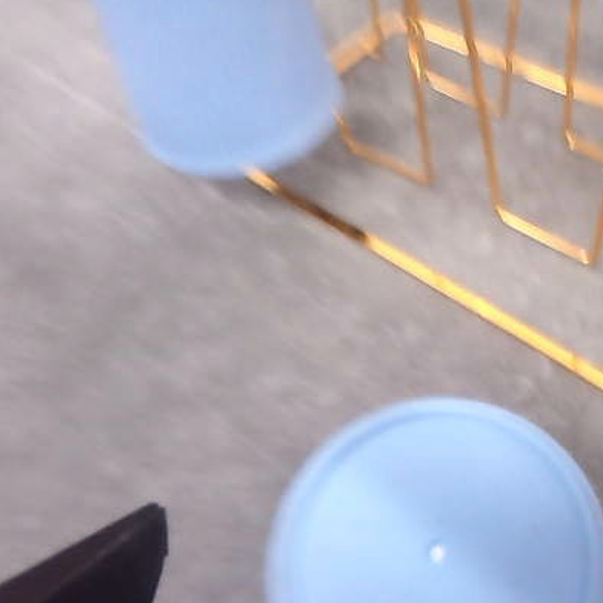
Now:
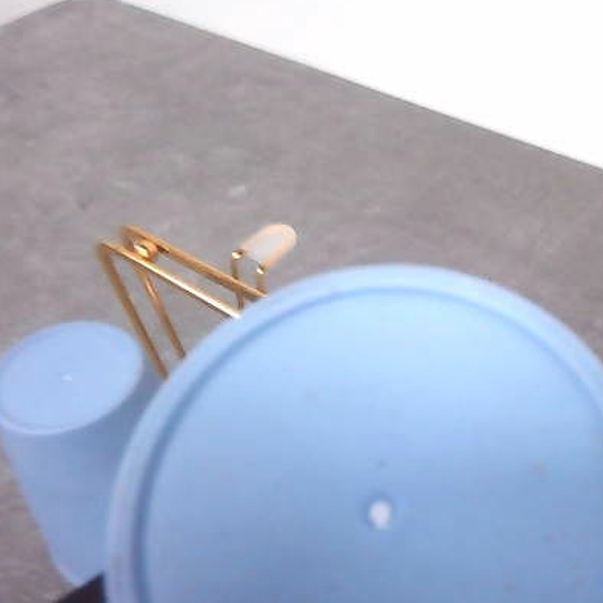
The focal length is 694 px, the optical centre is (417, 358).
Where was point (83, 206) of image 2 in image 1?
out of view
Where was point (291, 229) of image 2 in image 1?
out of view
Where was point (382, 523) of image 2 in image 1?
moved
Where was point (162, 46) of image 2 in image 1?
out of view
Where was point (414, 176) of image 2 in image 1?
out of view
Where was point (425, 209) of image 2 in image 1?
out of view
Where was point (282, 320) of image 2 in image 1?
moved
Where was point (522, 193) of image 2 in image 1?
out of view
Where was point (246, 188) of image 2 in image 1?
out of view
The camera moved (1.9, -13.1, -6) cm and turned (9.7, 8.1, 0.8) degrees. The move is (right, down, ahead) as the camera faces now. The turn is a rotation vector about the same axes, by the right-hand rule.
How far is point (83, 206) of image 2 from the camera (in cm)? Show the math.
Match in image 1: out of view, so can't triangulate
Estimated depth ≈ 56.4 cm
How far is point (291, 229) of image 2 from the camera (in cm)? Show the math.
Match in image 1: out of view, so can't triangulate
Estimated depth ≈ 53.0 cm
